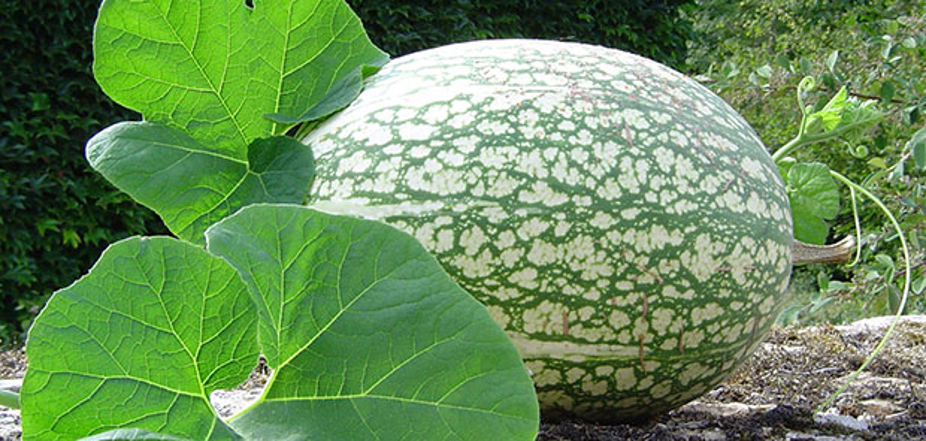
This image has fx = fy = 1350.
### Find the real distance, not the image one, between the green and white mottled squash at pixel column 574, row 211 and the large green leaf at pixel column 197, row 174. (in centimetres) Roughly is fine. Leave out the unit.
20

### Does the gap between the lens and the spot at pixel column 323, row 97 exceed 200 cm?
No.

### I want to know how far the spot at pixel column 707, row 207 is from the spot at pixel column 492, row 112. (in centimetres) Roughly is fine. Leave out the unit.
13

### So how far is the spot at pixel column 657, row 281 from the spot at pixel column 323, row 97? (in centimetres) Roughly is fine. Leave out the unit.
21

### From the camera's point of view, is the green and white mottled squash at pixel column 574, row 211 more than 200 cm away?
No.

### From this vantage point, how far off is the spot at pixel column 492, row 112? (in centimetres) Roughly is fine. Leave out the unit.
72

### Depth estimate for the large green leaf at pixel column 197, row 174, please. (in centimetres) Roughly is fine. Leave out the unit.
73

